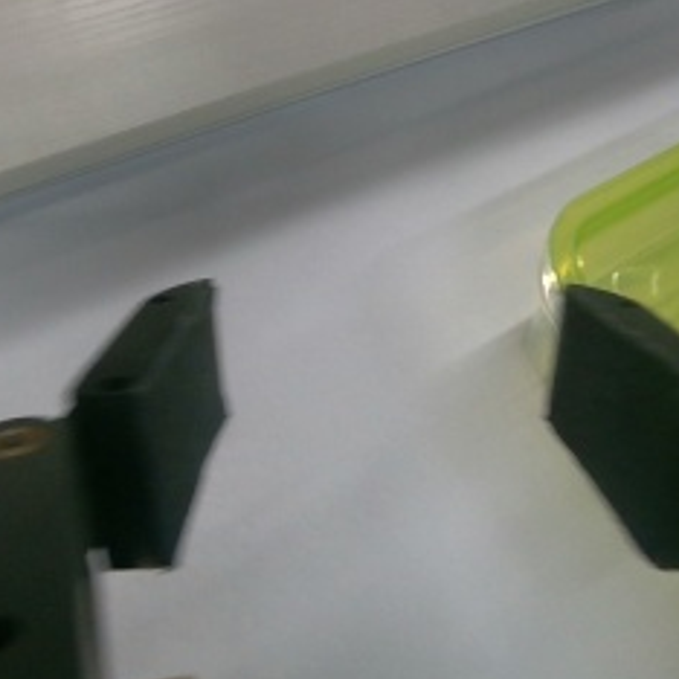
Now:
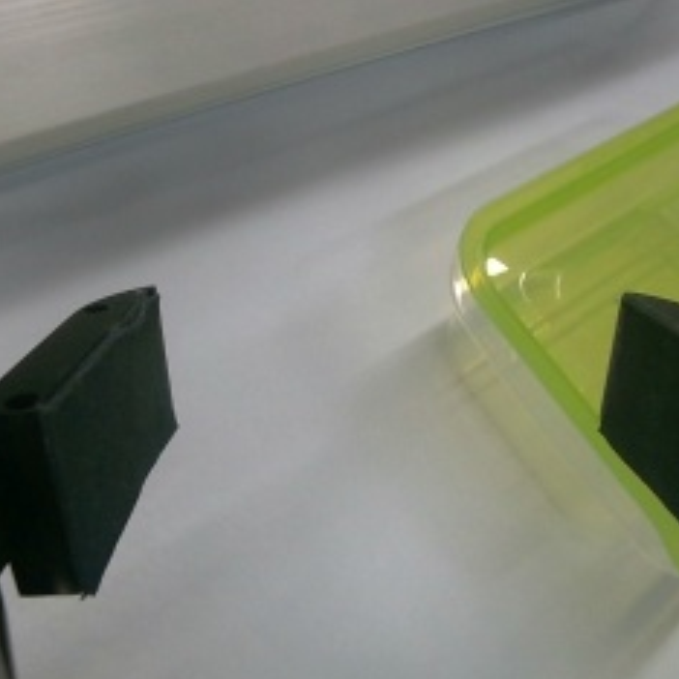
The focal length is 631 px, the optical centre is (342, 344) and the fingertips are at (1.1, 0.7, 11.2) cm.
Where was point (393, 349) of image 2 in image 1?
[473, 347]
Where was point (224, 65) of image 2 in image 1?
[302, 60]
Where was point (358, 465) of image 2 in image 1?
[435, 465]
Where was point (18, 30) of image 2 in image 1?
[106, 33]
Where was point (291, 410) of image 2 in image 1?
[369, 408]
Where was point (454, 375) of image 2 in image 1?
[537, 375]
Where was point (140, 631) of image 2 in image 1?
[222, 624]
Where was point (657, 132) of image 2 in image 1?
out of view
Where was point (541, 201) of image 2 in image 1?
[639, 193]
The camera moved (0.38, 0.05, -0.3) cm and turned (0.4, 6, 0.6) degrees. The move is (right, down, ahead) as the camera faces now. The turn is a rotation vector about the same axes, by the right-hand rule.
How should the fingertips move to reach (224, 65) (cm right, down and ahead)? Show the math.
Match in image 1: (302, 60)
Lens distortion: small
Corrected for the turn = (302, 60) rotated by (-0.4, -6, -0.6) degrees = (232, 63)
Parallax in x = 232 - 224 = 8 px, too small to triangulate
Depth: about 21.3 cm
Right of the camera = (x - centre x) * depth / focal length = (224 - 342) * 21.3 / 631 = -4.0 cm
Down from the camera = (y - centre y) * depth / focal length = (65 - 344) * 21.3 / 631 = -9.4 cm
From the fingertips = (right, down, depth) - fingertips = (-4.0, -9.4, 21.3) - (1.1, 0.7, 11.2) = (-5.1, -10.1, 10.1) cm
Would closing now pinch that exact spot? no
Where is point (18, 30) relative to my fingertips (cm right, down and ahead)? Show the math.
Match in image 1: (106, 33)
Lens distortion: small
Corrected for the turn = (106, 33) rotated by (-0.4, -6, -0.6) degrees = (25, 27)
Parallax in x = 25 - 18 = 7 px, too small to triangulate
Depth: about 19.9 cm
Right of the camera = (x - centre x) * depth / focal length = (18 - 342) * 19.9 / 631 = -10.2 cm
Down from the camera = (y - centre y) * depth / focal length = (30 - 344) * 19.9 / 631 = -9.9 cm
From the fingertips = (right, down, depth) - fingertips = (-10.2, -9.9, 19.9) - (1.1, 0.7, 11.2) = (-11.3, -10.6, 8.7) cm
Would closing now pinch that exact spot? no
